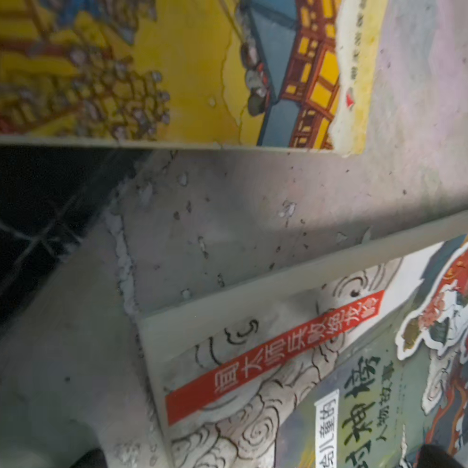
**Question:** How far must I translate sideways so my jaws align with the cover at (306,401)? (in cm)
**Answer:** 1.7 centimetres to the right

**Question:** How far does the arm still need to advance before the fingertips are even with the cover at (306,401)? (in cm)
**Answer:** 3.0 centimetres

